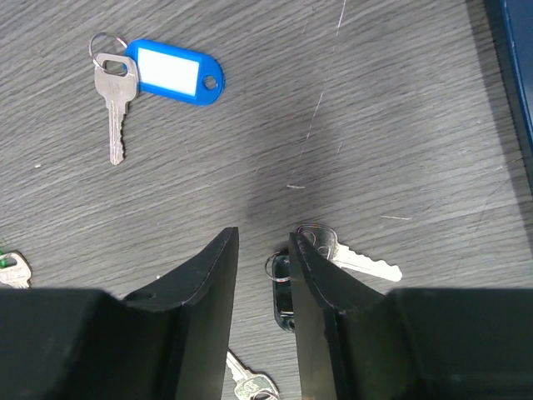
Is the blue-tagged key at column 166, row 66 left or right of the gripper, and by how much, in centimeters? Roughly is fine.
Answer: left: 4
How much distance separates the camera from the blue-tagged key at column 166, row 66, in centimeters? Roughly is fine. Digits only.
Answer: 14
